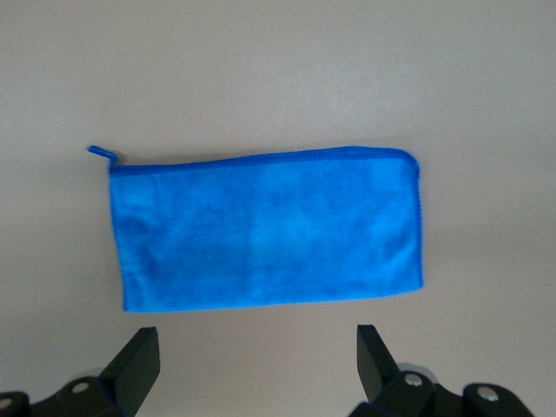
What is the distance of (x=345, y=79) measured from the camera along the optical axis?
0.298 meters

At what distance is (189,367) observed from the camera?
35.9 centimetres

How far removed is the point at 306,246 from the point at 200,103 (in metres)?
0.165

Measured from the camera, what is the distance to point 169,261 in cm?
33.0

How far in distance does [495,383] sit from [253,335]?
27.5 cm

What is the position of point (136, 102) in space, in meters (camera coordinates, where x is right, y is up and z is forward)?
(-0.128, 0.096, 0.298)

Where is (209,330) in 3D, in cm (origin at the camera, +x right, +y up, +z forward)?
(-7.3, -12.6, 35.0)

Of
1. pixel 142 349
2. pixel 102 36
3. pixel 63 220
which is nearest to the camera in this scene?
pixel 142 349

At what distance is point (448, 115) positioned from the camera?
1.003 feet

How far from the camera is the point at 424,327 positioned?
1.157 ft

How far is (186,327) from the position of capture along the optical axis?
1.146ft

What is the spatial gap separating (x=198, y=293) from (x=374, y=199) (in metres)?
0.197

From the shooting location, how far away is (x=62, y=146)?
0.305 meters

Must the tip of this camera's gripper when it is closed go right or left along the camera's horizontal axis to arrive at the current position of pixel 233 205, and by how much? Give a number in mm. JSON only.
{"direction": "left", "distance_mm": 33}

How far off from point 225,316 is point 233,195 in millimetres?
128

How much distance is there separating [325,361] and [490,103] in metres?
0.302

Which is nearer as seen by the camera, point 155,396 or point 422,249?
point 422,249

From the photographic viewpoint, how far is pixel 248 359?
1.177ft

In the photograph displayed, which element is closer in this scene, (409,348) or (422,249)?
(422,249)

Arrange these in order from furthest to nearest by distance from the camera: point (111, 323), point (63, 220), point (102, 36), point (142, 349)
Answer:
point (111, 323) > point (63, 220) > point (102, 36) > point (142, 349)

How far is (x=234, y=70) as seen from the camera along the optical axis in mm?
294

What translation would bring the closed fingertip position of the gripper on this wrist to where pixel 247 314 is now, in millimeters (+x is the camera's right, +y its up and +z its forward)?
(-23, -49, 184)

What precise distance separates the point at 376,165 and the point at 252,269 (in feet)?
0.511

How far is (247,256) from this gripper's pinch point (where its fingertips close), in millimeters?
168

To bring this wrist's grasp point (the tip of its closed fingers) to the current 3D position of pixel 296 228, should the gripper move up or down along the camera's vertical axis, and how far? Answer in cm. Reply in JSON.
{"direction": "up", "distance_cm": 4.2}

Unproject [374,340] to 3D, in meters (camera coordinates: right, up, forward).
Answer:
(0.037, -0.051, 0.131)

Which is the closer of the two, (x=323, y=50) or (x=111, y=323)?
(x=323, y=50)
